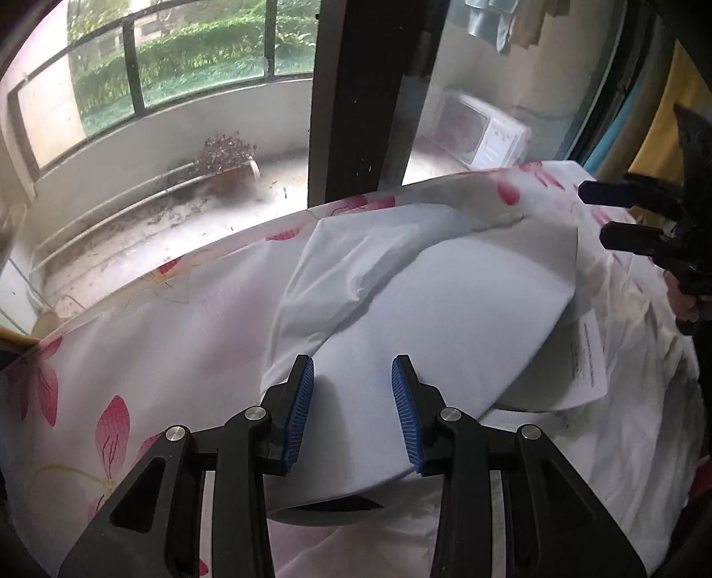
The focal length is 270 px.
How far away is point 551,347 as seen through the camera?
0.489ft

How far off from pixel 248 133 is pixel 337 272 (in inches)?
58.36

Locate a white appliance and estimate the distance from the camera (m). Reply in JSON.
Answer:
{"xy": [485, 129], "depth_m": 1.456}

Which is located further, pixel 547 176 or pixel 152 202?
pixel 152 202

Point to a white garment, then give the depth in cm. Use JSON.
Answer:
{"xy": [445, 302], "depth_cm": 16.8}

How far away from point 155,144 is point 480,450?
156.5cm

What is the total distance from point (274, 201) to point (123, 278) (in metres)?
0.833

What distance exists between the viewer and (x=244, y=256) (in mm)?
162

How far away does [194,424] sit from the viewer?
10.3cm

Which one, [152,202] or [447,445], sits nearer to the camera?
[447,445]

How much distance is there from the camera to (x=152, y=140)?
0.933 m

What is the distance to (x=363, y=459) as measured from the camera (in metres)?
0.108

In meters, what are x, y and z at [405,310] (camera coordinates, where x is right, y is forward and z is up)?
(0.031, 0.162, -0.011)

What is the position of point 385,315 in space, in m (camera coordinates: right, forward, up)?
(0.019, 0.158, -0.014)

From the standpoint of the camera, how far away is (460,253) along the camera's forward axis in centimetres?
19.4

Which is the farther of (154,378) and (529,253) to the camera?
(529,253)

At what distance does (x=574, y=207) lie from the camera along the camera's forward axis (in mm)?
278

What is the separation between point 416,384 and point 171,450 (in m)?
0.091

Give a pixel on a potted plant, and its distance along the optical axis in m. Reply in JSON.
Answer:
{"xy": [227, 164], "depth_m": 1.151}

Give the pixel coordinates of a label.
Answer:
(588, 356)

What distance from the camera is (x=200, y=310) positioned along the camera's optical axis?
137 mm
